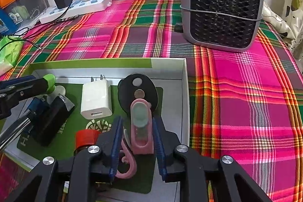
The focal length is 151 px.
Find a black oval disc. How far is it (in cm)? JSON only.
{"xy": [149, 94], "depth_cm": 14.6}
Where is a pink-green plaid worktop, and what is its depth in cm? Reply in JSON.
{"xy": [235, 101], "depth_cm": 14.5}
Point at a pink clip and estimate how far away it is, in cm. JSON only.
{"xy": [141, 131], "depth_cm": 12.3}
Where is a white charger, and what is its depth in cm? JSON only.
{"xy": [96, 100], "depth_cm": 15.3}
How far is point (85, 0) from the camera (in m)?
0.375
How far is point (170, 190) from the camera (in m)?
0.104
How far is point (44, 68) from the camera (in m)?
0.209
